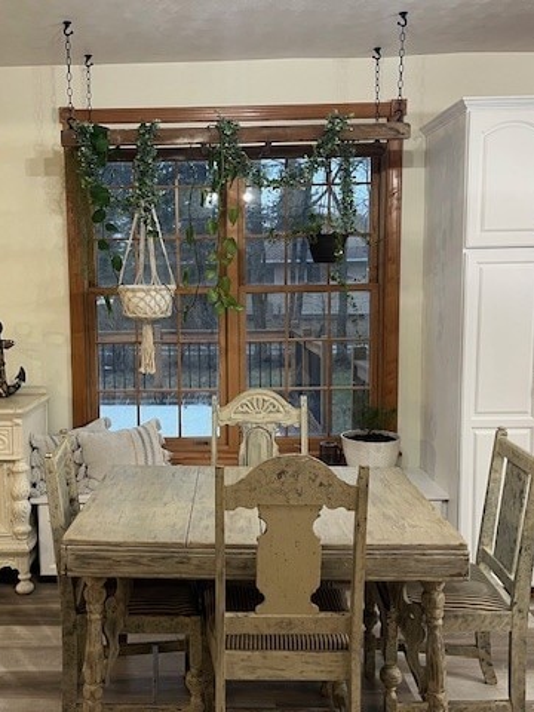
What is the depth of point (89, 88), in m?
3.832
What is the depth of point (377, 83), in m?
3.799
